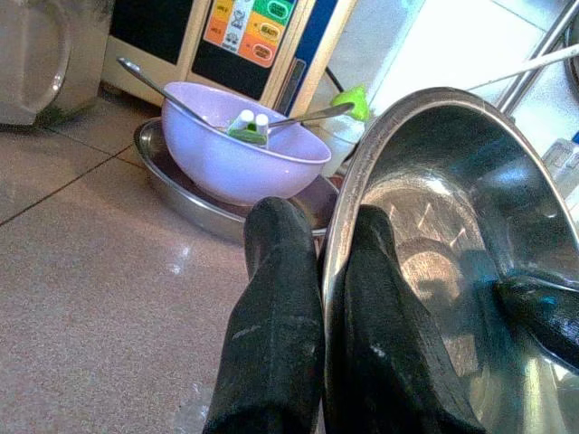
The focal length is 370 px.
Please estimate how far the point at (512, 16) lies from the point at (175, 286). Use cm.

In the real scene, the point at (512, 16) and the point at (175, 286) are separated by 52.7 centimetres, point to point.

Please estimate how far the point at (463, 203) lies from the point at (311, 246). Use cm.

In the real scene, the point at (463, 203) and the point at (311, 246) are separated by 12.4 centimetres, point to point.

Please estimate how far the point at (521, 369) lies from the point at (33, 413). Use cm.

In the real scene, the point at (521, 369) and the point at (33, 413) are separated by 19.3 centimetres, point to point.

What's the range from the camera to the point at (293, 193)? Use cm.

The camera sees the point at (293, 193) at a depth of 27.9 centimetres.

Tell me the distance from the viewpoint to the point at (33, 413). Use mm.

Measured from the camera, the point at (33, 413) is 123 millimetres away.

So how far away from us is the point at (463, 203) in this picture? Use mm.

The depth of the point at (463, 203) is 174 millimetres.

